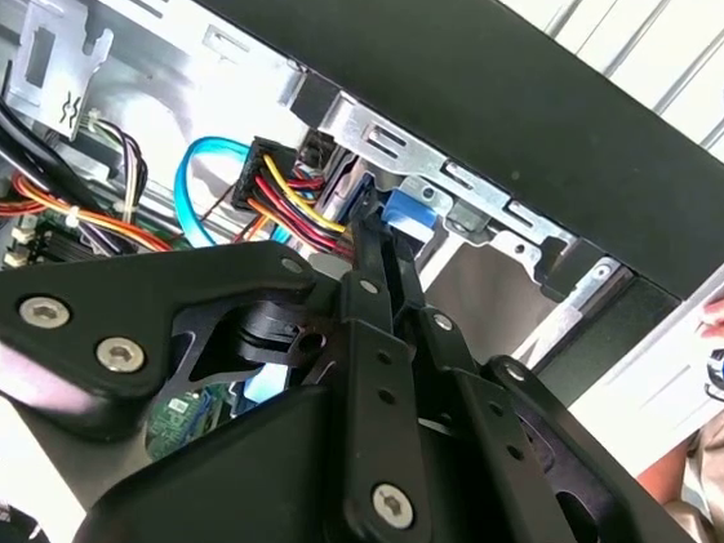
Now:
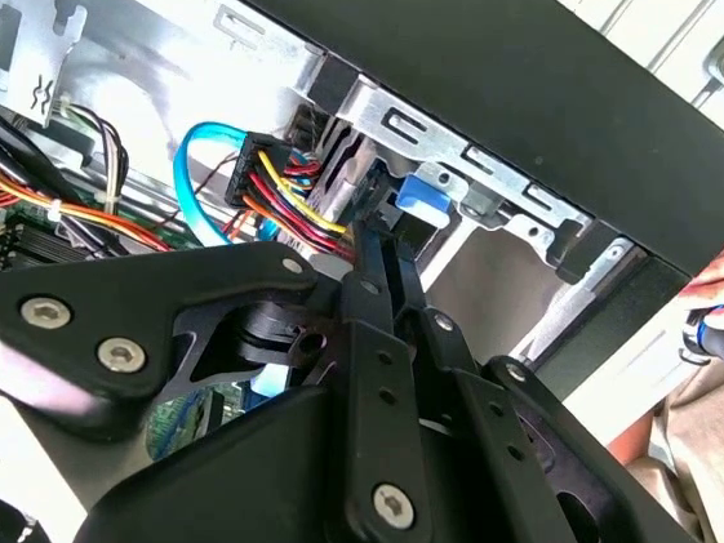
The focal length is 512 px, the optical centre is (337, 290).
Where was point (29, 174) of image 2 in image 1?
[52, 183]
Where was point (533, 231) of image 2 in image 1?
[519, 248]
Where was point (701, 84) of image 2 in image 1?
[723, 112]
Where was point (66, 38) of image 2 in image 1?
[93, 58]
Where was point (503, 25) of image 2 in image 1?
[476, 44]
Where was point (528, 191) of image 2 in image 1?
[509, 207]
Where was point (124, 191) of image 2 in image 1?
[143, 201]
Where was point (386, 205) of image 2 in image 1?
[376, 215]
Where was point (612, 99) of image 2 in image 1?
[588, 118]
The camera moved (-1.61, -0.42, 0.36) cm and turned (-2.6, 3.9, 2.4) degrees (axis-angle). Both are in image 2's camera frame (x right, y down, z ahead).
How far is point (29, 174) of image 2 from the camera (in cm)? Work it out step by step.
In image 1: (52, 183)
Lens distortion: small
Without the rotation = (52, 183) rotated by (2.6, -3.9, -2.4) degrees = (-4, 167)
Parallax in x = -4 − 29 = -33 px
Pixels from centre = -4 − 337 = -341 px
Depth = (focal length × move right − pixels from centre × move ahead) ÷ parallax = (512 × (-1.61) − (-341) × 0.36) ÷ (-33) = (-824.32 − (-122.76)) ÷ (-33) = -701.56 ÷ (-33) = 21.3 cm
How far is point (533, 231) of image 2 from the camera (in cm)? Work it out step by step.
In image 1: (519, 248)
Lens distortion: small
Without the rotation = (519, 248) rotated by (2.6, -3.9, -2.4) degrees = (479, 219)
Parallax in x = 479 − 533 = -54 px
Pixels from centre = 479 − 337 = 142 px
Depth = (focal length × move right − pixels from centre × move ahead) ÷ parallax = (512 × (-1.61) − 142 × 0.36) ÷ (-54) = (-824.32 − 51.12) ÷ (-54) = -875.44 ÷ (-54) = 16.2 cm
